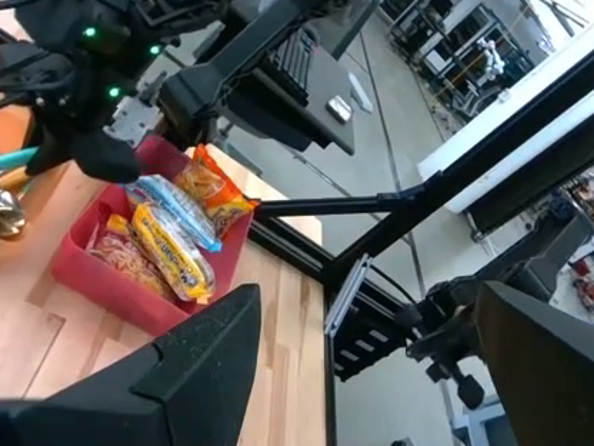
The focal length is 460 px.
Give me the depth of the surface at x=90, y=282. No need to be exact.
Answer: The camera is 50 cm from the surface at x=90, y=282.
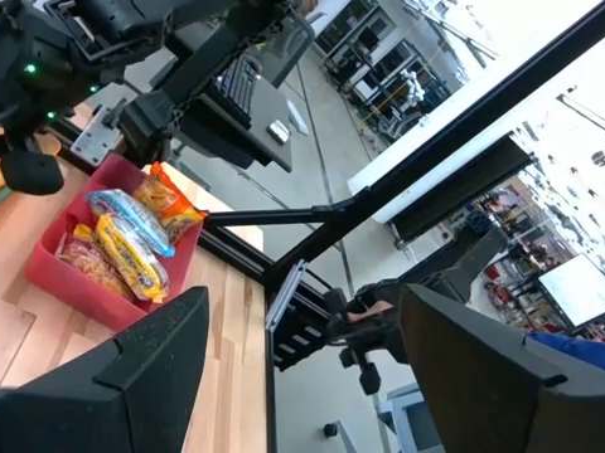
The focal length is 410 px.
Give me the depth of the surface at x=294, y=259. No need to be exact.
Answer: The camera is 82 cm from the surface at x=294, y=259.
